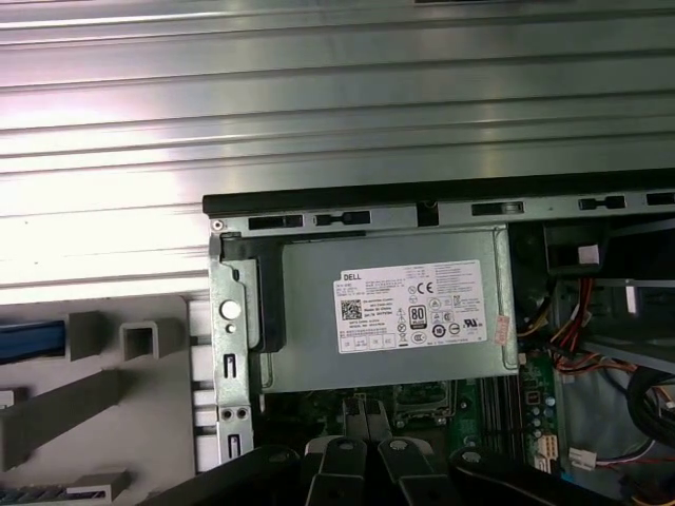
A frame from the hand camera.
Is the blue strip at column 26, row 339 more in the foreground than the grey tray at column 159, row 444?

yes

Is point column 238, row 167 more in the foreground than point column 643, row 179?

no

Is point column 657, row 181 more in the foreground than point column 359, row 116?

yes

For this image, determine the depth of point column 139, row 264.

approximately 0.37 m

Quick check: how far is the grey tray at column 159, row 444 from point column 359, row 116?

approximately 0.34 m

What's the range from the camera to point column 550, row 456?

approximately 0.34 m

